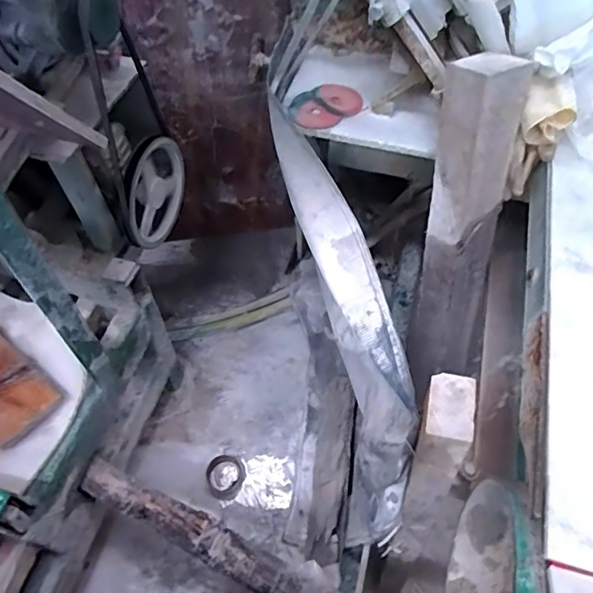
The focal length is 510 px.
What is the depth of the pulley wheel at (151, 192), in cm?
94.7
